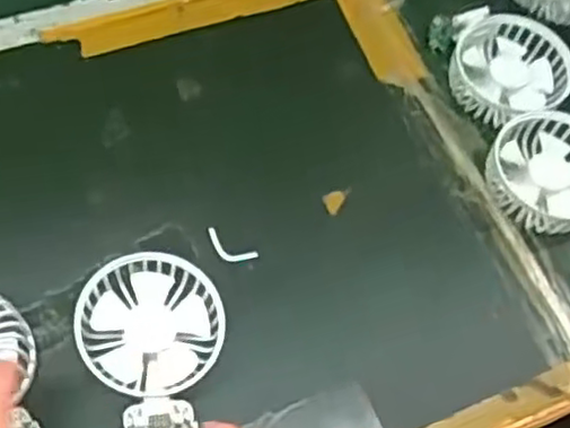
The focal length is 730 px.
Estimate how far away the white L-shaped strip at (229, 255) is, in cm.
50.6
